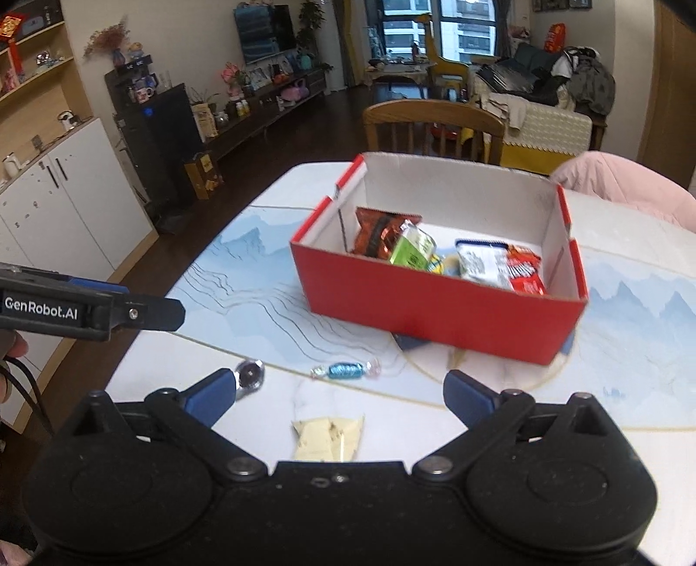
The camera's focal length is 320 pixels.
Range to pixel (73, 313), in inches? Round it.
It's about 4 in away.

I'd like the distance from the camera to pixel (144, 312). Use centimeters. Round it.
Close to 15 cm.

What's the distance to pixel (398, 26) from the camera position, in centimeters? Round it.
Pixel (398, 26) sits about 343 cm away.

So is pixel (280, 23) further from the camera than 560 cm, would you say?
nope

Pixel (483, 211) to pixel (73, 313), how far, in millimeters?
Close to 456 mm.

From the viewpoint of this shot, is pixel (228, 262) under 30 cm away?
nope

